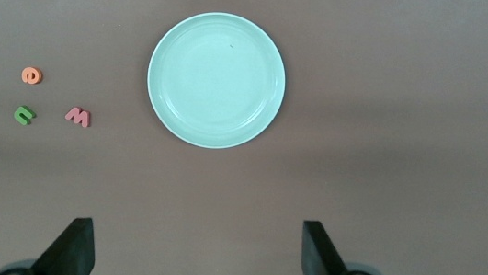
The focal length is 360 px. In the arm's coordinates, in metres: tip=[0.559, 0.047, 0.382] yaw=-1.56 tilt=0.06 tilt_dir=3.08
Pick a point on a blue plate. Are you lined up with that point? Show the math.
Blue plate: at (217, 76)
Spot straight below the gripper: (216, 95)
Error right in the picture ≈ 0.001 m
Error up in the picture ≈ 0.028 m
Picture right, in the arm's axes = (cos(yaw), sin(yaw)) = (cos(-1.56), sin(-1.56)) = (0.011, -1.000)
Picture up, in the arm's axes = (-sin(yaw), cos(yaw)) = (1.000, 0.011)
Move = error right · picture right + error up · picture up = 0.001 · (0.011, -1.000) + 0.028 · (1.000, 0.011) = (0.028, -0.001) m
Target = tip + move = (0.559, 0.047) + (0.028, -0.001) = (0.587, 0.046) m
Length of the move = √(0.028² + (-0.001)²) = 0.028 m
Lined up (within 0.02 m)? 0.028 ≥ 0.02, so no
